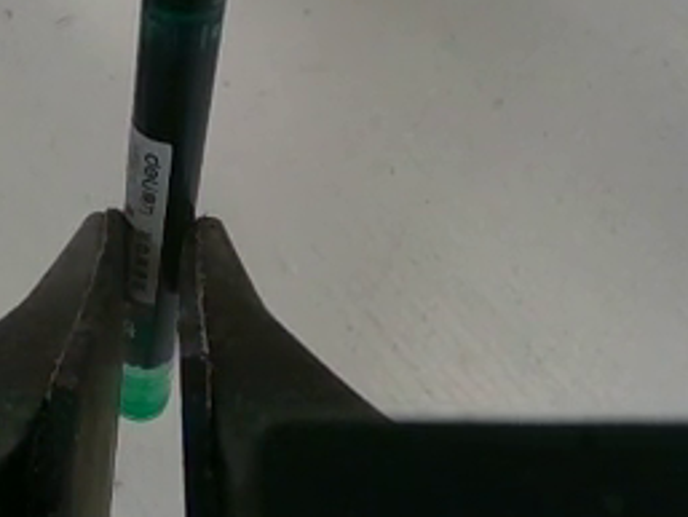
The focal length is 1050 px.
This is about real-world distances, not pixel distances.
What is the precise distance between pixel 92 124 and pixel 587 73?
15.3cm

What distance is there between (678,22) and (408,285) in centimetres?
11.7

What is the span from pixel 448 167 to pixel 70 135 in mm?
116

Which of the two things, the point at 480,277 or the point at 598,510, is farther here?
the point at 480,277

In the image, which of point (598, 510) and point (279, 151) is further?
point (279, 151)

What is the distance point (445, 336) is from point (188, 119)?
192 mm

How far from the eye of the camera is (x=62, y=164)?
0.32 metres

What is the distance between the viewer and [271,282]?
312 mm

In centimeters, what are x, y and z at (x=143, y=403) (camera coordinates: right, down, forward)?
(-3.0, 2.1, 15.5)

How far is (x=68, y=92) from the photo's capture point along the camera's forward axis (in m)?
0.32

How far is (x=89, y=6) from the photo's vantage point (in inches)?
12.91

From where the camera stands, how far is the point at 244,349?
95 mm

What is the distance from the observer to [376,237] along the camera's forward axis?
12.41 inches

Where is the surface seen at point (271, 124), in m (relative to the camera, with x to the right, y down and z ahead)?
(-0.022, -0.041, 0.321)

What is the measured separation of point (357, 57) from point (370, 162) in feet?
0.11

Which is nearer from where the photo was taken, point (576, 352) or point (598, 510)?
point (598, 510)

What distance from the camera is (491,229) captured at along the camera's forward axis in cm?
31.6

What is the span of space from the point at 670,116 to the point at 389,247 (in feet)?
0.30

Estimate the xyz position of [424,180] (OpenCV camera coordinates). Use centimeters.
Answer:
(2.3, -2.4, 31.9)

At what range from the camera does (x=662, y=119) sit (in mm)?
323

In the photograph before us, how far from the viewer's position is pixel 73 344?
0.313 feet
